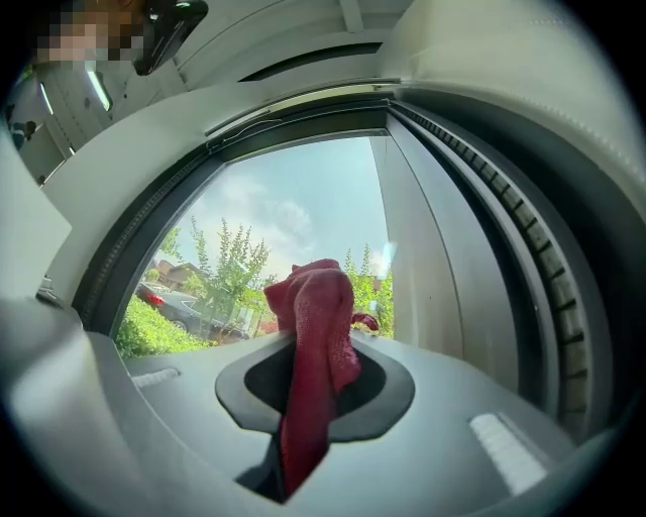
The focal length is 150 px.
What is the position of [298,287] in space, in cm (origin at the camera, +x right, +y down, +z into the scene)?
(-1.7, 2.2, 10.2)

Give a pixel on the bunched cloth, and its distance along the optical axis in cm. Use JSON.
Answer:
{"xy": [313, 343], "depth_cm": 7.5}

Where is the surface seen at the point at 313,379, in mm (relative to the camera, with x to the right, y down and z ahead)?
(-5, 66, 69)

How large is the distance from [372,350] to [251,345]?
0.208 ft

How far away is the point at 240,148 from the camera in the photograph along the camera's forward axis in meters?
0.466

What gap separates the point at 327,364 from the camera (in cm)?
7.2

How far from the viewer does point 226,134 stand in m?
0.420

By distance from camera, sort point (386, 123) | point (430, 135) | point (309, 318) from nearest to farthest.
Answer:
point (309, 318) → point (430, 135) → point (386, 123)

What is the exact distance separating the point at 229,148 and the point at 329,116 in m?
0.388

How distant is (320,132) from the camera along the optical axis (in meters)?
0.413

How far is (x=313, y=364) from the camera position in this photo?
72 millimetres

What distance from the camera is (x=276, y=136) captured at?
425 millimetres

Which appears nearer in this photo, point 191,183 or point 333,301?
point 333,301

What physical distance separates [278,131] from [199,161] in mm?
322

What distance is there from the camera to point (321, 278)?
0.095 meters

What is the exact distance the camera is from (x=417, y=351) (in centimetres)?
6.3

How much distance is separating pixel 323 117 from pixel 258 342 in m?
0.530

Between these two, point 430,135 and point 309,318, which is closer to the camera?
point 309,318
